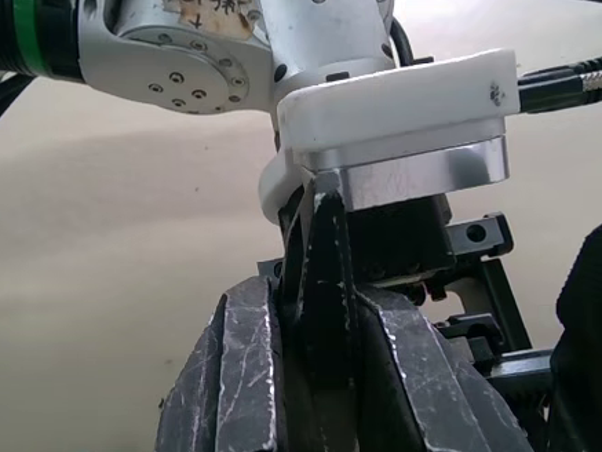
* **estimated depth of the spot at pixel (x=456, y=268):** 16.6 cm
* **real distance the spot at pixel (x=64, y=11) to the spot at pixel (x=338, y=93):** 13.9 cm
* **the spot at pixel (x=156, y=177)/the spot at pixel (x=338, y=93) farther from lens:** the spot at pixel (x=156, y=177)
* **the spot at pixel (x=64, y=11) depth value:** 19.1 cm
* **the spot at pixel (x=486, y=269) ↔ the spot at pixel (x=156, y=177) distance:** 16.9 cm
